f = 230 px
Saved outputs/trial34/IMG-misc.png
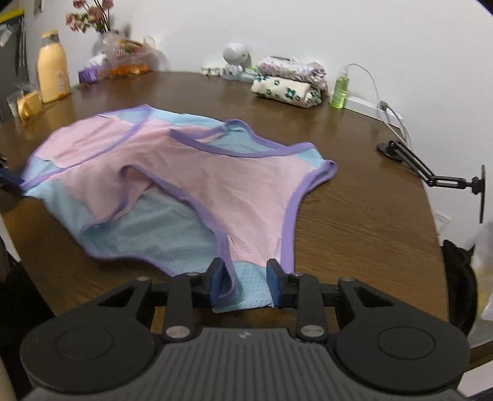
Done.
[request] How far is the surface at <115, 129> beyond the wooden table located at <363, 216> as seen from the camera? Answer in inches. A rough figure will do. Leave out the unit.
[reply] 5
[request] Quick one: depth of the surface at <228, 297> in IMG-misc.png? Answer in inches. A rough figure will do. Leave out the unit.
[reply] 6
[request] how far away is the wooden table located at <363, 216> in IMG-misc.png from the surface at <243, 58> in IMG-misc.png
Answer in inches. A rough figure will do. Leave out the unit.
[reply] 26
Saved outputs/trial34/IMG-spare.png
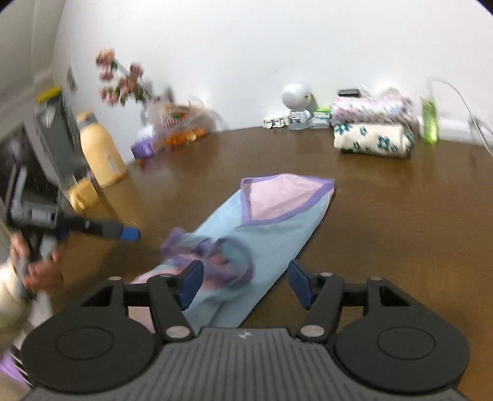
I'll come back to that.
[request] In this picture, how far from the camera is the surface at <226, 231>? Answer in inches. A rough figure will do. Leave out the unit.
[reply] 12
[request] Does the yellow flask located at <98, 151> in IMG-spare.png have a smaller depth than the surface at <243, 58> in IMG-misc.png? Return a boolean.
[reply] false
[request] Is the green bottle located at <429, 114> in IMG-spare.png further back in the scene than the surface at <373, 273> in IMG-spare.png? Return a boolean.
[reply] true
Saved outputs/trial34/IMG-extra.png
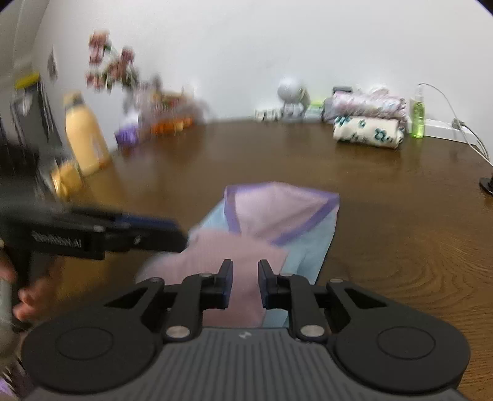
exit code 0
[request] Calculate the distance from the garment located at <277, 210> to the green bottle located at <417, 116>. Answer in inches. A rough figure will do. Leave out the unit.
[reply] 17
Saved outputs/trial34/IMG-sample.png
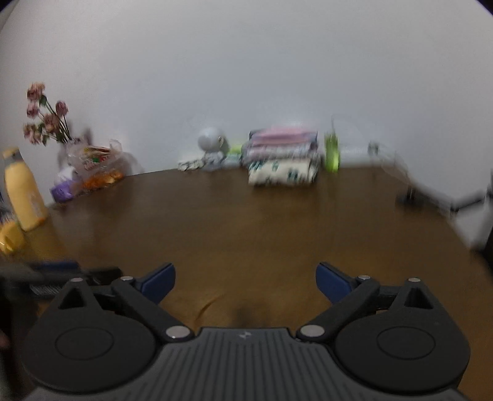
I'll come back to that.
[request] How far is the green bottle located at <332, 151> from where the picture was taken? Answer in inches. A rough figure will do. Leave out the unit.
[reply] 21
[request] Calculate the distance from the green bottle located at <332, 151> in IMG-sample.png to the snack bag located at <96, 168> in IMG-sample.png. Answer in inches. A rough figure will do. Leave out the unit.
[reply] 33
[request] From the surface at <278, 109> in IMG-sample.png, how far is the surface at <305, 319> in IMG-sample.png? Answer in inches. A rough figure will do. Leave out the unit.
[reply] 23
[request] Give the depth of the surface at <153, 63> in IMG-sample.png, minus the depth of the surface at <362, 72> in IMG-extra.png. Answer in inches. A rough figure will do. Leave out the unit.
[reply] 5
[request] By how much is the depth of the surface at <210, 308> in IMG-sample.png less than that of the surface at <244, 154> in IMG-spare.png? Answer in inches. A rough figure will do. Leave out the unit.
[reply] 13
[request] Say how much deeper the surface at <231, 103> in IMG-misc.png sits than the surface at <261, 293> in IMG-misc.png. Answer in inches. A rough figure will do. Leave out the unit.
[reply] 12
